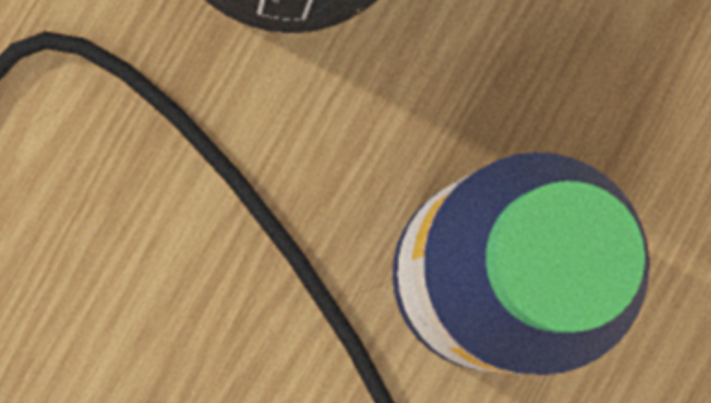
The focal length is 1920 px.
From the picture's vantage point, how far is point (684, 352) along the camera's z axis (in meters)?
0.496

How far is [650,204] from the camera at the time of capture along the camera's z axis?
0.498m

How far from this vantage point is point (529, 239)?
0.386 meters

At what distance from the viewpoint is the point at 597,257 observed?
387 mm

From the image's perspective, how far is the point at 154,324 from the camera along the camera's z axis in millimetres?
484

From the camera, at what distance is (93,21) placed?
0.488m
